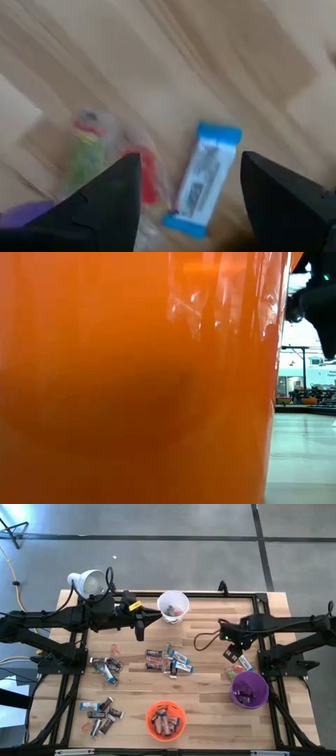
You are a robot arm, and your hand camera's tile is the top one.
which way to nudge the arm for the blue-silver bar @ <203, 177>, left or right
To bring the tool in line with the blue-silver bar @ <203, 177>, nudge it right.

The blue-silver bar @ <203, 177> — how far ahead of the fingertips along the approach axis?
The forward offset of the blue-silver bar @ <203, 177> from the gripper's fingertips along the tool axis is 10.2 centimeters.

